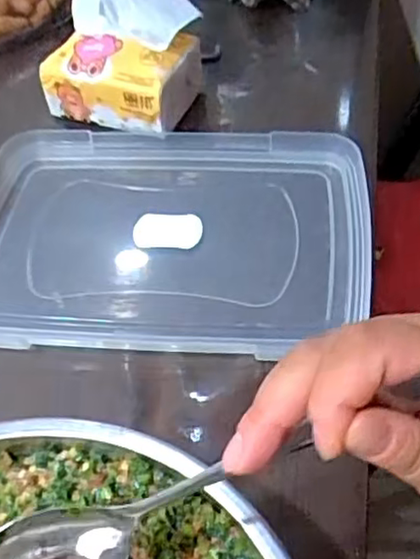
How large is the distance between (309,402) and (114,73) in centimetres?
41.6

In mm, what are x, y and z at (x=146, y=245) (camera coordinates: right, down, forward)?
(-49, -25, 500)

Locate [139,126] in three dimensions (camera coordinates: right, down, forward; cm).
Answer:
(-6.0, -13.1, 56.4)

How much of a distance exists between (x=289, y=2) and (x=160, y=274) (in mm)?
389

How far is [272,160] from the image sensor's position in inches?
21.44

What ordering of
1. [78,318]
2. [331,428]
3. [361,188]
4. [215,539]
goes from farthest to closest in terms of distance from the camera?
[361,188]
[78,318]
[215,539]
[331,428]

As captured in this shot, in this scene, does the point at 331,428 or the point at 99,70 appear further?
the point at 99,70

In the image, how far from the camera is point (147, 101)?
21.61 inches

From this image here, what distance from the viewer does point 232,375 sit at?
1.415 feet

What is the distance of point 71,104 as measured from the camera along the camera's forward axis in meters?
0.588

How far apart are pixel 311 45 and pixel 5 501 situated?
585 mm

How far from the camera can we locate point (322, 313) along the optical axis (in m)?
0.447

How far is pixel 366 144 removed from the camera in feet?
1.894

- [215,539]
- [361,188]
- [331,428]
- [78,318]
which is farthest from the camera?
[361,188]

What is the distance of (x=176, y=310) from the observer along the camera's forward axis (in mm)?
456

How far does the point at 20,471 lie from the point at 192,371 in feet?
0.463

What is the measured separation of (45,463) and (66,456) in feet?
0.037

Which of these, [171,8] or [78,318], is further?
[171,8]

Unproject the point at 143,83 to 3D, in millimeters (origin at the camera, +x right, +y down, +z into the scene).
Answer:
(-54, -161, 543)

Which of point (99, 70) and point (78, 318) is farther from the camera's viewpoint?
point (99, 70)

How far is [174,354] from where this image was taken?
0.432 m

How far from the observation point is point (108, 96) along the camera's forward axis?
56.5 centimetres

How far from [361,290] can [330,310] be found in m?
0.028
